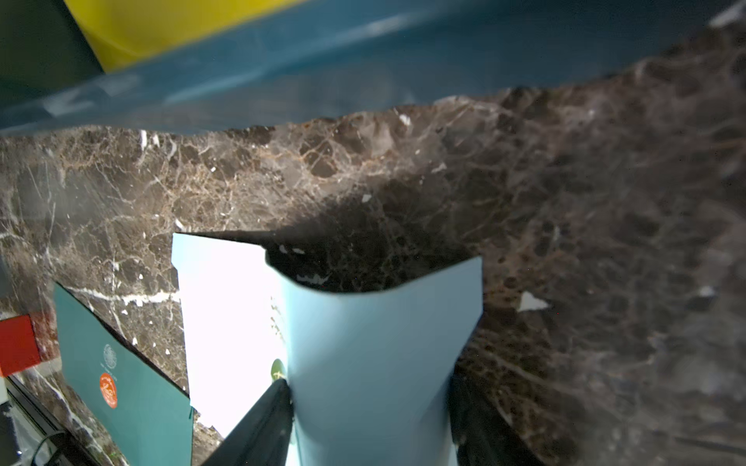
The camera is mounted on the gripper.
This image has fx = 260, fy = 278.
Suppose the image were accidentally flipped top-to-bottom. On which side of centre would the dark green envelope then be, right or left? left
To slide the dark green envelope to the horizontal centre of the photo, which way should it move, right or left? right
